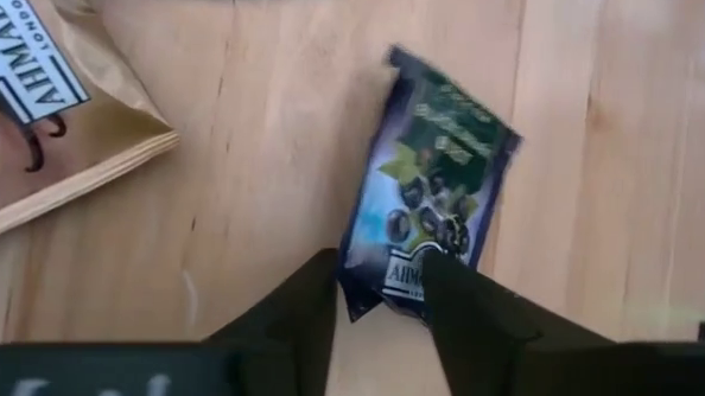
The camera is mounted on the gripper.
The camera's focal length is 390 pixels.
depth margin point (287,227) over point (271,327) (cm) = 3.9
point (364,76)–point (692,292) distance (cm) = 23.8
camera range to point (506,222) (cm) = 14.3
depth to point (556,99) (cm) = 15.5
